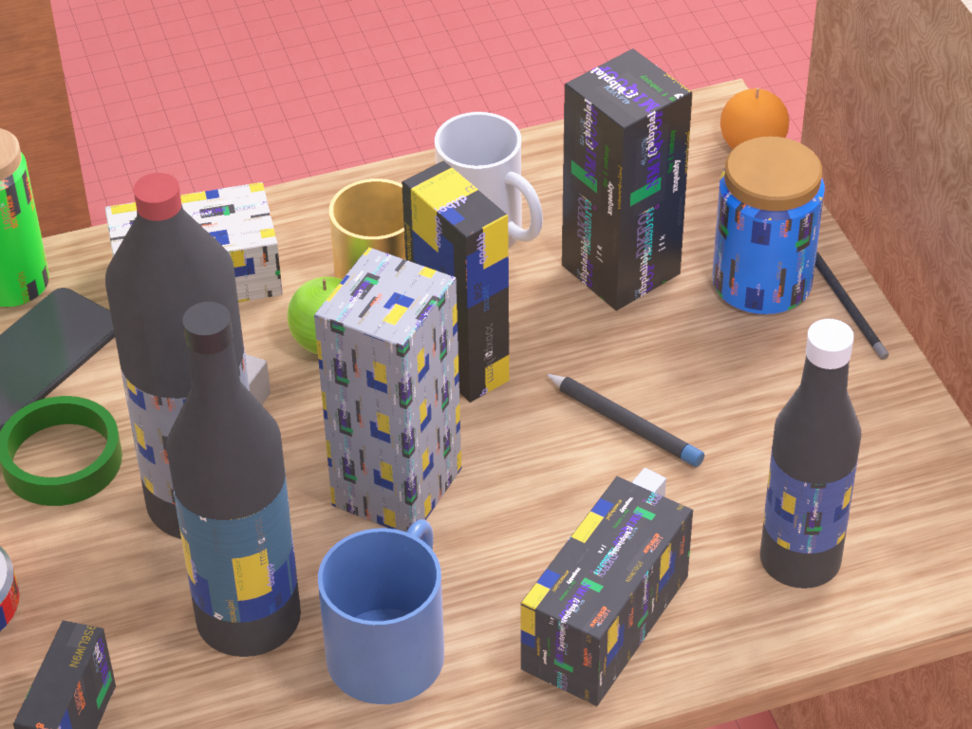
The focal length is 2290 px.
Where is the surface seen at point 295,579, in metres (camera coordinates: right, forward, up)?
(-0.134, 1.616, -0.152)

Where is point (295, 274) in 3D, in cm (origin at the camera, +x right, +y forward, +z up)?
(-15.8, 189.9, 7.4)

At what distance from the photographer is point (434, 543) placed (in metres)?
1.696

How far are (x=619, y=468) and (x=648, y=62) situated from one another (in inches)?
12.49

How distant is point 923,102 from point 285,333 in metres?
0.558

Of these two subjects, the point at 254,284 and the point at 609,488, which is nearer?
the point at 609,488

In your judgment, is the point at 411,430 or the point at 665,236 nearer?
the point at 411,430

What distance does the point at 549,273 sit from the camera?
1.896 meters

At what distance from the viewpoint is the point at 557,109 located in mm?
3470

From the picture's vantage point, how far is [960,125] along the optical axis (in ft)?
6.010

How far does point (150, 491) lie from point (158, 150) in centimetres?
179.9

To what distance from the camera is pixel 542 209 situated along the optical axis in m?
1.951

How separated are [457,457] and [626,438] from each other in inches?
5.40

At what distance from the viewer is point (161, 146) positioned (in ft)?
11.226

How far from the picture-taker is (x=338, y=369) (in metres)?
1.605

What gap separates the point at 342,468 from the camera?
168.3 centimetres

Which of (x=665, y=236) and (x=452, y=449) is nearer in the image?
(x=452, y=449)

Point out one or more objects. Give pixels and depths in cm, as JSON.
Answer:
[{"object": "pen", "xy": [850, 308], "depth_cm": 185.2}, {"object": "marker", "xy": [629, 420], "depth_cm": 176.3}]
